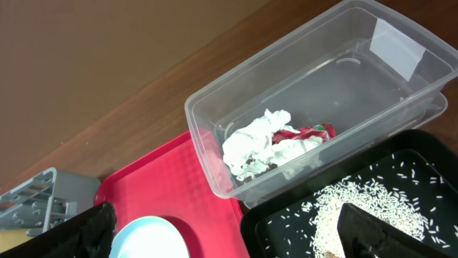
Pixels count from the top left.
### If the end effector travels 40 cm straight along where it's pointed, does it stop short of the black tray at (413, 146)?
no

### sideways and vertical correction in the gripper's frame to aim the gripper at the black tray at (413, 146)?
right by 24.9 cm, down by 7.8 cm

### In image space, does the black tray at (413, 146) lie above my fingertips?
yes

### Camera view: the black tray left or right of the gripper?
right

